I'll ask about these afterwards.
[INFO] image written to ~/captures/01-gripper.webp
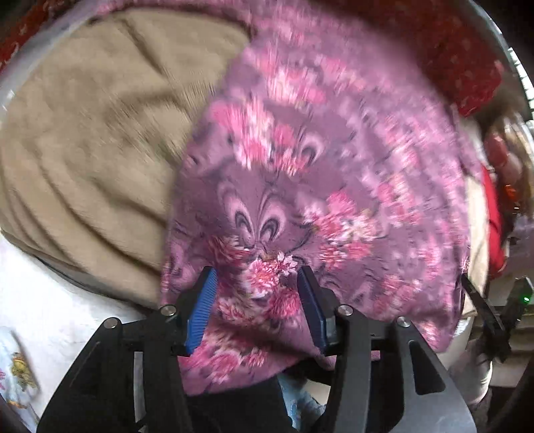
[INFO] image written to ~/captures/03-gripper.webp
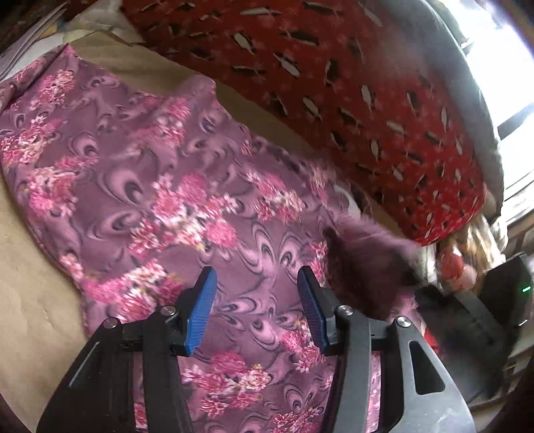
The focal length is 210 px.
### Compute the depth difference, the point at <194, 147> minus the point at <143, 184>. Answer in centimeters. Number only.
3.2

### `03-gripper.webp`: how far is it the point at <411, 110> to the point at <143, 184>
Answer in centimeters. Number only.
41.7

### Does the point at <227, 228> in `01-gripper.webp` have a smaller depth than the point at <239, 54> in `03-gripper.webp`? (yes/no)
Yes

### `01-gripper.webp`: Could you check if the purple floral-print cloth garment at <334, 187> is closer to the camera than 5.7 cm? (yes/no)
No

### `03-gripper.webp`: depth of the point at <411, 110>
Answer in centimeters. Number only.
25.9

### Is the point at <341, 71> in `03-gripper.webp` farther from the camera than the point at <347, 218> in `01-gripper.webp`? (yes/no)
Yes

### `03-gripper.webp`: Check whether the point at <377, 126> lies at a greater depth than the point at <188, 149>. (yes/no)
Yes

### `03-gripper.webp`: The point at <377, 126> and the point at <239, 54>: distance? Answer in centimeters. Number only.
28.1

